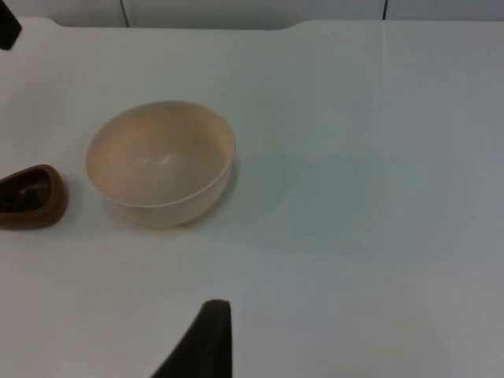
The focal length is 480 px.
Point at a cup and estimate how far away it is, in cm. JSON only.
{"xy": [31, 197], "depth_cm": 51.4}
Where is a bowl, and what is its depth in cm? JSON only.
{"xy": [161, 161], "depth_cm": 54.3}
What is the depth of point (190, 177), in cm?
53.0
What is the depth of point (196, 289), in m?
0.44
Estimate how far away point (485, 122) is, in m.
0.56
